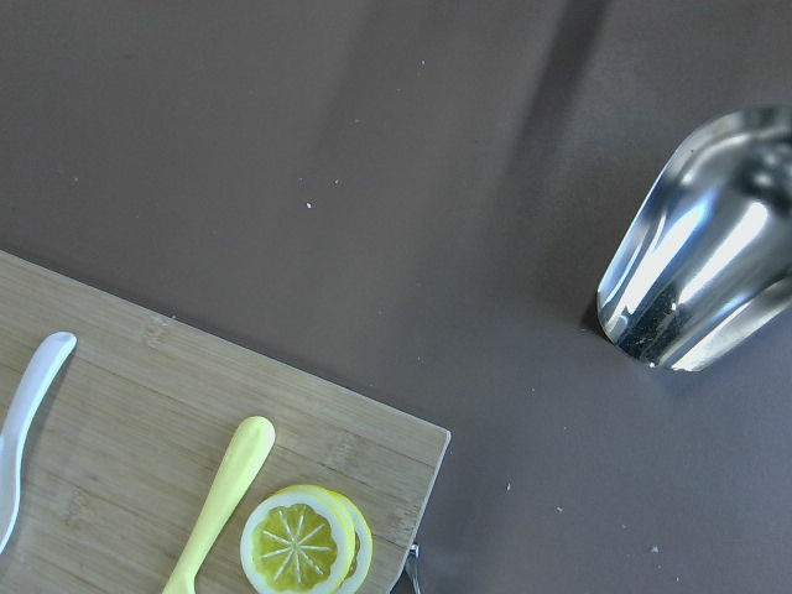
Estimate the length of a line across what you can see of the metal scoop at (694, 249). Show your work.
Actual size ≈ 12.4 cm
Endpoints: (694, 131), (694, 369)
Size in the image = 369 − 131 = 238 px
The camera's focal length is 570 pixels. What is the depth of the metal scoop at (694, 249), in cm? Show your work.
Distance = focal length × actual size / size in the image = 570 × 12.4 / 238 = 29.7 cm
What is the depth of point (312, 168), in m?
0.366
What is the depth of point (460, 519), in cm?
31.5
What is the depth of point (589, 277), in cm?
32.9
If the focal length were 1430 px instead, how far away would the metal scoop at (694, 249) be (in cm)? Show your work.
Distance = focal length × actual size / size in the image = 1430 × 12.4 / 238 = 74.5 cm
